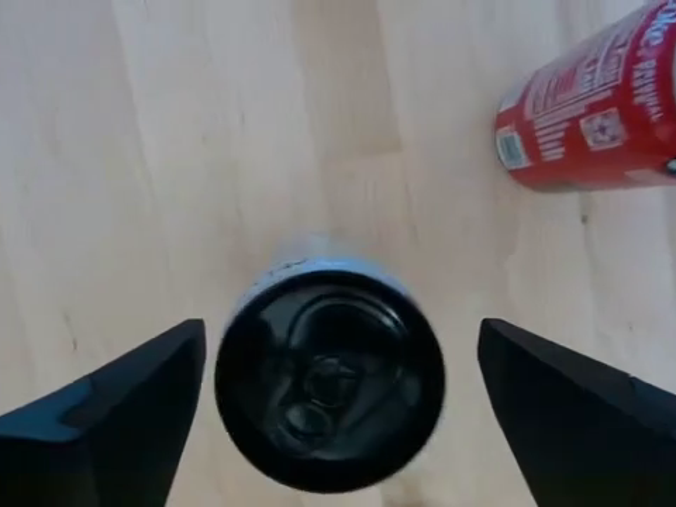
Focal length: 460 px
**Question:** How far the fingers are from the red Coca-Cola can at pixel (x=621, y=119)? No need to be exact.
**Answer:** The gap is 12 centimetres.

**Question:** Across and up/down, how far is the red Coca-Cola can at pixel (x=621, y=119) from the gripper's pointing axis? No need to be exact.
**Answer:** You'd move 10 centimetres right and 5 centimetres up.

